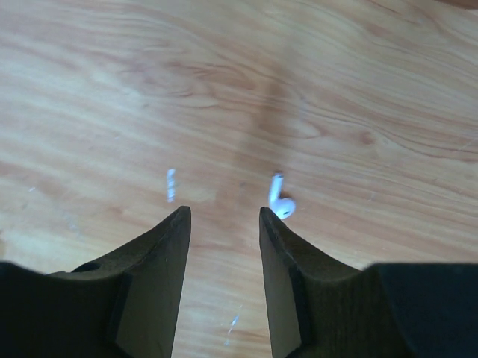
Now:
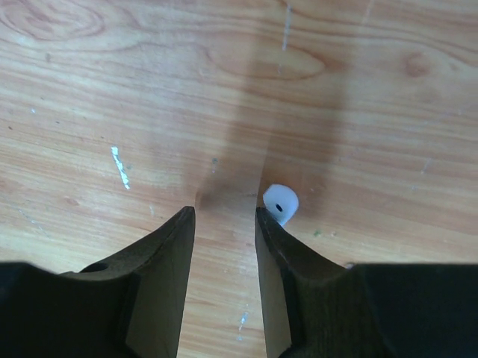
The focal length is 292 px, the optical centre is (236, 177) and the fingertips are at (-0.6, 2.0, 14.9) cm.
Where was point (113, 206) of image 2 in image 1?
[153, 215]
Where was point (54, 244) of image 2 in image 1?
[82, 248]
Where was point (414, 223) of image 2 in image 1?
[364, 235]
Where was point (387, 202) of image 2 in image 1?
[349, 219]
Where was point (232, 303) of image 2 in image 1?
[228, 306]
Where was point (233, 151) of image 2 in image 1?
[257, 178]
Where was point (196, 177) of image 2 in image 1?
[226, 195]
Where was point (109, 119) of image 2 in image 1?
[174, 150]
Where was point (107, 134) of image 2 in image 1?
[169, 160]
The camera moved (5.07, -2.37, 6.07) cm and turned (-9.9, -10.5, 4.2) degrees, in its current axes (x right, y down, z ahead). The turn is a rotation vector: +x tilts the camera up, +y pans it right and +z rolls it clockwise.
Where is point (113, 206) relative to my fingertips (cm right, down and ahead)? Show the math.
Match in image 1: (153, 215)
Lens distortion: small
Without the rotation = (153, 215) rotated by (9.9, 10.5, -4.2) degrees = (210, 168)
Parallax in x = 210 - 113 = 97 px
Pixels from centre = 210 - 236 = -26 px
Depth = (focal length × move right - pixels from centre × move ahead) / parallax = (292 × 5.07 - (-26) × 6.07) / 97 = (1480.44 - (-157.82)) / 97 = 1638.26 / 97 = 16.9 cm
Right of the camera = (x - centre x) × depth / focal length = (113 - 236) × 16.9 / 292 = -7.1 cm
Down from the camera = (y - centre y) × depth / focal length = (206 - 177) × 16.9 / 292 = 1.7 cm
From the fingertips = (right, down, depth) - fingertips = (-7.1, 1.7, 16.9) - (-0.6, 2.0, 14.9) = (-6.5, -0.3, 2.0) cm
Is that point where the fingertips would close? no
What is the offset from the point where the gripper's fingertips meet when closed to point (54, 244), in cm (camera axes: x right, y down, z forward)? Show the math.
Match in image 1: (82, 248)
Lens distortion: small
Without the rotation = (82, 248) rotated by (9.9, 10.5, -4.2) degrees = (151, 201)
Parallax in x = 151 - 54 = 97 px
Pixels from centre = 151 - 236 = -85 px
Depth = (focal length × move right - pixels from centre × move ahead) / parallax = (292 × 5.07 - (-85) × 6.07) / 97 = (1480.44 - (-515.95)) / 97 = 1996.39 / 97 = 20.6 cm
Right of the camera ≈ -13.1 cm
Down from the camera ≈ 4.8 cm
From the fingertips = (right, down, depth) - fingertips = (-13.1, 4.8, 20.6) - (-0.6, 2.0, 14.9) = (-12.5, 2.8, 5.7) cm
Is that point where the fingertips would close? no
